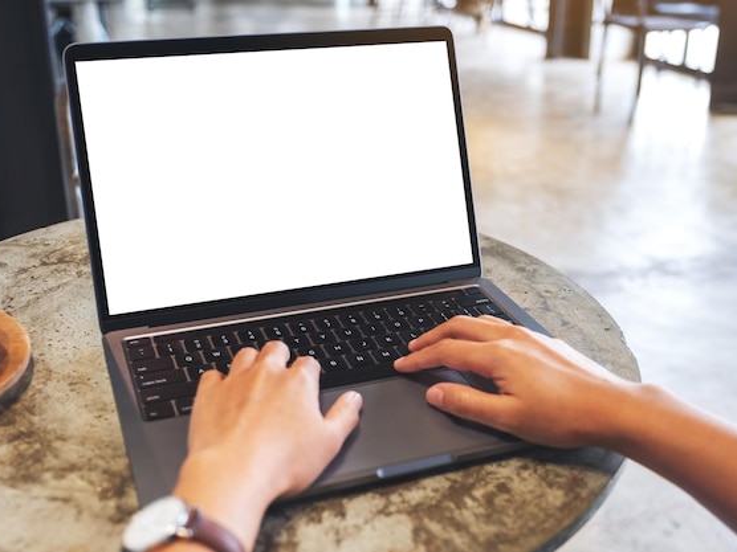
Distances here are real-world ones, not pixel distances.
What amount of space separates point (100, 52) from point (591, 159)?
335 cm

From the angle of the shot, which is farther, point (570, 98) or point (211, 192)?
point (570, 98)

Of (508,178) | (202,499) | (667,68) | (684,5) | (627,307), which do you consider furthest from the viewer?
(667,68)

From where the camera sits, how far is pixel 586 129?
436cm

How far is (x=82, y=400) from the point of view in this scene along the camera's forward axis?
2.44 feet

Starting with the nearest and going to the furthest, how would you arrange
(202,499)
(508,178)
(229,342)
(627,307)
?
(202,499), (229,342), (627,307), (508,178)

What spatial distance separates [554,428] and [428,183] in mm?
361

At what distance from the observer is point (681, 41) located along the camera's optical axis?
5.65 m

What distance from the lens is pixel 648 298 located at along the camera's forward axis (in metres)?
2.48

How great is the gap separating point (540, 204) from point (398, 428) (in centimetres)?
272

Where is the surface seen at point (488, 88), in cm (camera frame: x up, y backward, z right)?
(127, -539, 81)

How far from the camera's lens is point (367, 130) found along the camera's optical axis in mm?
896

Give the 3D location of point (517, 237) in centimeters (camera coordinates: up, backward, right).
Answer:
(14, -294, 55)

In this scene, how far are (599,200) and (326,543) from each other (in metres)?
2.95

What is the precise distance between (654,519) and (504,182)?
84.7 inches

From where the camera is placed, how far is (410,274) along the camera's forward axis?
2.96ft

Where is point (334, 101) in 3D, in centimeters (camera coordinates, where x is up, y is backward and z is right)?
(19, -88, -4)

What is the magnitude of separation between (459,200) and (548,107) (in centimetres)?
414

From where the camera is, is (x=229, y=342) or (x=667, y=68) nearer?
(x=229, y=342)

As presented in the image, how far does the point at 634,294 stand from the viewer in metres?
2.50

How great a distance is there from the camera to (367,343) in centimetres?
78

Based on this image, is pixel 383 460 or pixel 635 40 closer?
pixel 383 460

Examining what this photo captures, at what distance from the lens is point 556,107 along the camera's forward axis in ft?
15.9
